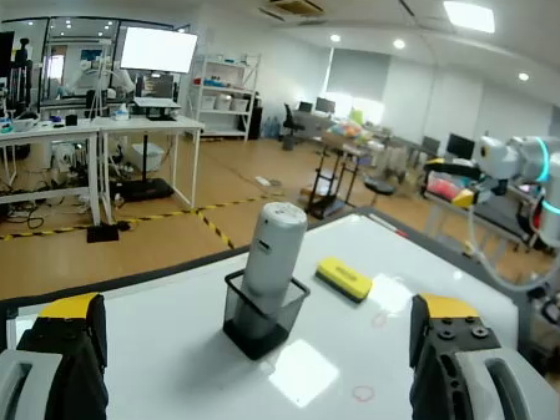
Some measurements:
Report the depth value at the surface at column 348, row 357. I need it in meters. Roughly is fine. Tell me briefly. I'd say 0.3 meters.
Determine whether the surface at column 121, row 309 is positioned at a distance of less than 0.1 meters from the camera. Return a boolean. False
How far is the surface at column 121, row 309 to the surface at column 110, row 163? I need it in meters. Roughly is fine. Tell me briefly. I'd say 2.6 meters.
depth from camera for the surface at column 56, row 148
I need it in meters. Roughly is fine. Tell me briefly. Around 2.2 meters.
